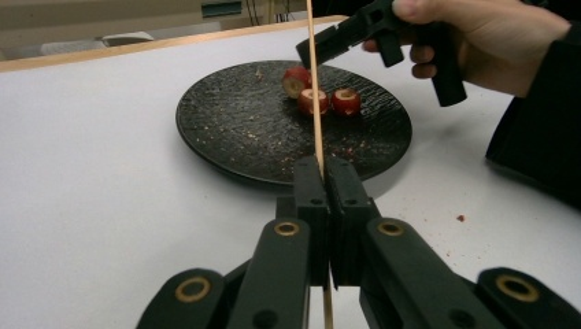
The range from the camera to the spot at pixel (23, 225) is 186 mm.
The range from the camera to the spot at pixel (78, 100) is 298 mm.
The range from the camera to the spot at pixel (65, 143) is 247 mm.
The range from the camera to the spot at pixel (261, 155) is 233 mm.
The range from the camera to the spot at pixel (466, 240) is 199 mm.
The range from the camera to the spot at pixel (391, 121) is 274 mm.
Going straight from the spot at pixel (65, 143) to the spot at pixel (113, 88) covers 99 mm.
